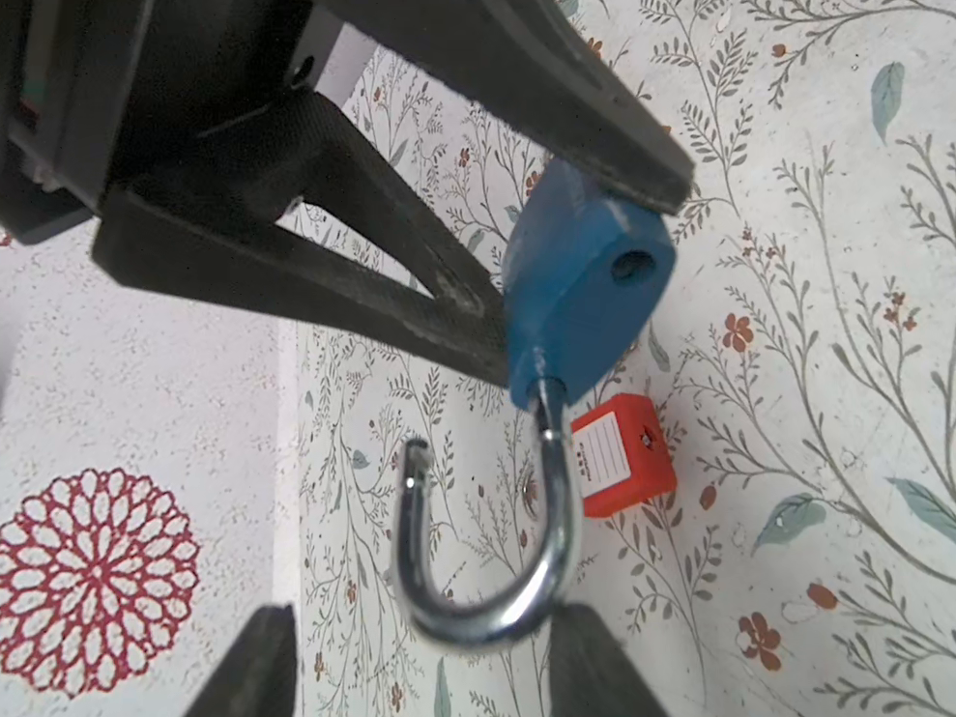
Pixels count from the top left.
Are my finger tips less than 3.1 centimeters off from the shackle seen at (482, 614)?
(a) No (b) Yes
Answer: b
